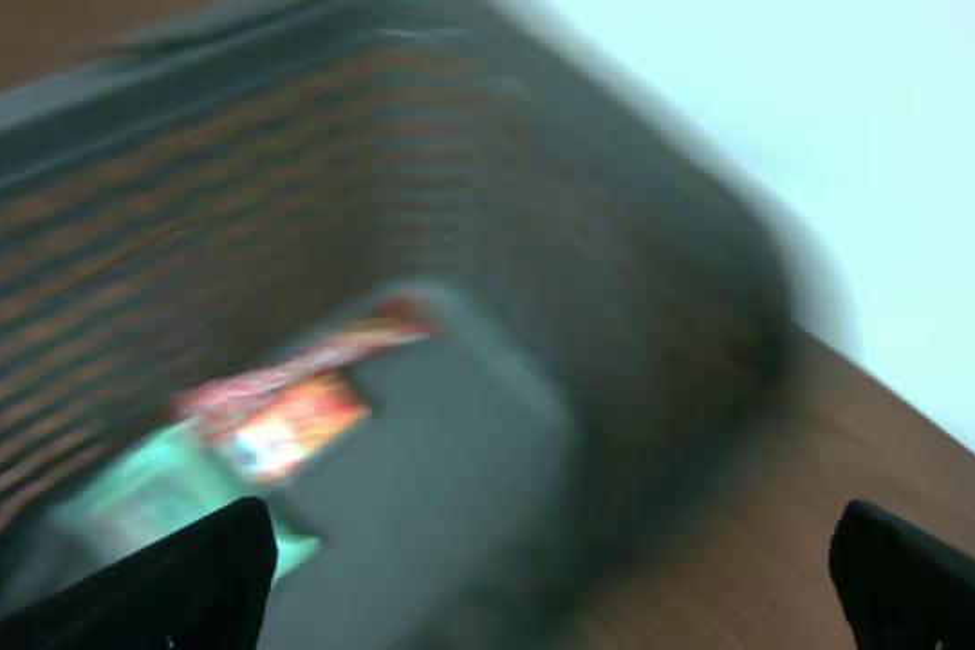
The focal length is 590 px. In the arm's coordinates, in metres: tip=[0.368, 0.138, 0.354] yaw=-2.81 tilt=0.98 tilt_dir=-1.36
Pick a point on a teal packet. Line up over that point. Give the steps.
Teal packet: at (167, 484)
Going straight down, the gripper lands at: (453, 622)
Offset right in the image ~ -0.198 m
Offset up in the image ~ 0.079 m
Image right, in the arm's axes = (cos(yaw), sin(yaw)) = (cos(-2.81), sin(-2.81)) = (-0.946, -0.326)
Image up, in the arm's axes = (-sin(yaw), cos(yaw)) = (0.326, -0.946)
Move = offset right * image right + offset up * image up = -0.198 * (-0.946, -0.326) + 0.079 * (0.326, -0.946) = (0.213, -0.010) m
Target = tip + move = (0.368, 0.138) + (0.213, -0.010) = (0.581, 0.128) m
Distance to move = sqrt(0.213**2 + (-0.010)**2) = 0.213 m
Lined up before the move (within 0.02 m)? 0.213 >= 0.02, so no
